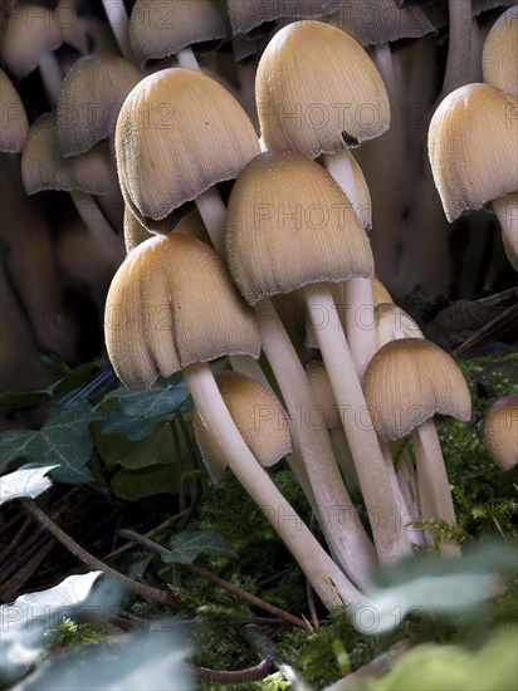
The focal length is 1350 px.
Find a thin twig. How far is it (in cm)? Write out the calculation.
Position in the image: (218, 579)
Opposite edges: (120, 532), (306, 627)
Apparent span = √((306 - 120)² + (627 - 532)²) = 209 px
Physical span ≈ 3.8 cm
Depth = focal length × physical span / apparent span = 1350 × 3.8 / 209 = 24.5 cm
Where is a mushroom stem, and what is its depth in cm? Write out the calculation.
Position in the image: (316, 451)
Opposite edges: (260, 300), (366, 587)
Apparent span = √((366 - 260)² + (587 - 300)²) = 306 px
Physical span ≈ 5.4 cm
Depth = focal length × physical span / apparent span = 1350 × 5.4 / 306 = 23.8 cm
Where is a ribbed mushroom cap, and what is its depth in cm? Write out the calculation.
Position in the image: (174, 310)
Opposite edges: (106, 339), (233, 287)
Apparent span = √((233 - 106)² + (339 - 287)²) = 137 px
Physical span ≈ 2.2 cm
Depth = focal length × physical span / apparent span = 1350 × 2.2 / 137 = 21.7 cm
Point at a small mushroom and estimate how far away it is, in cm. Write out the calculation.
Position in the image: (413, 408)
Opposite edges: (402, 338), (453, 552)
Apparent span = √((453 - 402)² + (552 - 338)²) = 220 px
Physical span ≈ 3.6 cm
Depth = focal length × physical span / apparent span = 1350 × 3.6 / 220 = 22.1 cm
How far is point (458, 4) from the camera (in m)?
0.31
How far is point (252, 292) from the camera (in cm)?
21.3
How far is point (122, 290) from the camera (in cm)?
22.1
